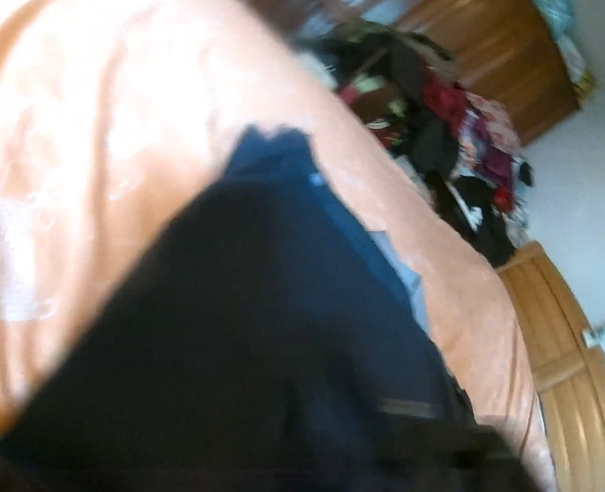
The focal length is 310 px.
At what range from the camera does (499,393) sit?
0.723 meters

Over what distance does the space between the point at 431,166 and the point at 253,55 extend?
1363mm

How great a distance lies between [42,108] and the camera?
104mm

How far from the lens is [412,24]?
165.3 cm

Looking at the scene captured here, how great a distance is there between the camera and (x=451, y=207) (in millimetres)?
1610

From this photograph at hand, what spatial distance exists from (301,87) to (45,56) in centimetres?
56.8

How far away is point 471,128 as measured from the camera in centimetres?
166.9

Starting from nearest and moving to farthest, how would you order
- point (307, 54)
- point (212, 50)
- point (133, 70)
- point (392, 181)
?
point (133, 70), point (212, 50), point (392, 181), point (307, 54)

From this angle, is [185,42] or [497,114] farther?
[497,114]

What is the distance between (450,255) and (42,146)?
1156 millimetres

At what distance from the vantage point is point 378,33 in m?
1.404

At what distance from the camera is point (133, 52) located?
0.647ft

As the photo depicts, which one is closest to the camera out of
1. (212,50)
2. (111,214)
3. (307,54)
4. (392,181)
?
(111,214)

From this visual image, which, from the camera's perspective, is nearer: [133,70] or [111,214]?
[111,214]

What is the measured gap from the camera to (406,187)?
1.033 metres

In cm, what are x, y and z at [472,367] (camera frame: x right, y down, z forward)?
(44.0, 28.8, 65.9)

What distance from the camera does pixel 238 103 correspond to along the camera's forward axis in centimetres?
30.2

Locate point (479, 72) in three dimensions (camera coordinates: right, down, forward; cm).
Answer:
(132.6, -126.2, 175.3)

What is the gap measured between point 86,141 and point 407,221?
719mm

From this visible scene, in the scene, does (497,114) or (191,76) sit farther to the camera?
(497,114)

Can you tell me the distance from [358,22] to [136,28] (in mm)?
1974

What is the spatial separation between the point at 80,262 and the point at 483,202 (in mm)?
1954

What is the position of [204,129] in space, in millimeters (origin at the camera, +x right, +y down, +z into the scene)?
(-72, -91, 219)
